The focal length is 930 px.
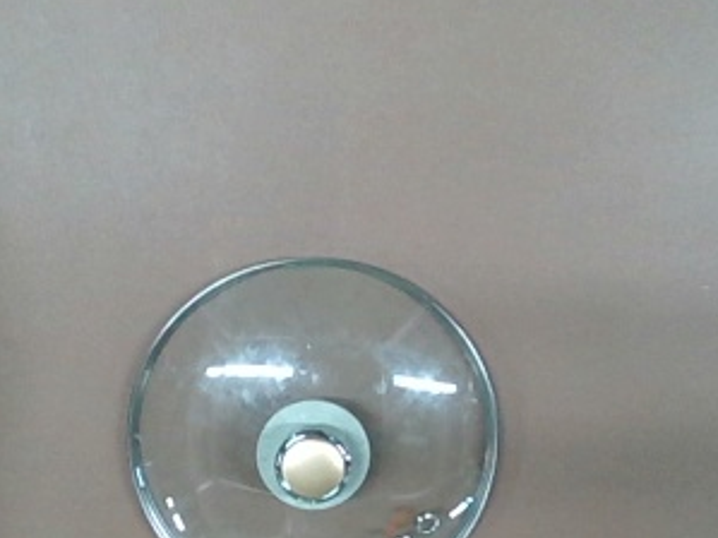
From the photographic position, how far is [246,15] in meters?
0.579

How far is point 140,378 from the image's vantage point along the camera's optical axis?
0.592 m

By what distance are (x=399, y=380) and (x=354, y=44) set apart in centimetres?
21.0

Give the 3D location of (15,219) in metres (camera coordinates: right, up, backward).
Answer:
(-0.217, 0.031, -0.583)

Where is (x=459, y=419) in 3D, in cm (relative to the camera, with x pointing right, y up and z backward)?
(6.5, -9.7, -59.9)

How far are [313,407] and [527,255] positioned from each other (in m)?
0.165

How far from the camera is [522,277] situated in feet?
1.965

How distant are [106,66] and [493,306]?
0.928 ft

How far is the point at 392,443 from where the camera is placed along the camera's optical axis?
0.598m

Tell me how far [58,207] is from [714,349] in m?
0.428

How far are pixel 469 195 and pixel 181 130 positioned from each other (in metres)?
0.183

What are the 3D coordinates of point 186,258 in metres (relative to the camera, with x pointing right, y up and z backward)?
(-0.110, 0.006, -0.590)

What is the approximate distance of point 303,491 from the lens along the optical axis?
1.782 feet

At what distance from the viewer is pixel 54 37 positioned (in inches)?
22.64

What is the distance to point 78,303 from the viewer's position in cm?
58.9

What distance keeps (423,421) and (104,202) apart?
24.6 centimetres

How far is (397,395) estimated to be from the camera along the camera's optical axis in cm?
59.7

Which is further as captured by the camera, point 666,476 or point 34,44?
point 666,476

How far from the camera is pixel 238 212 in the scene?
58.9cm
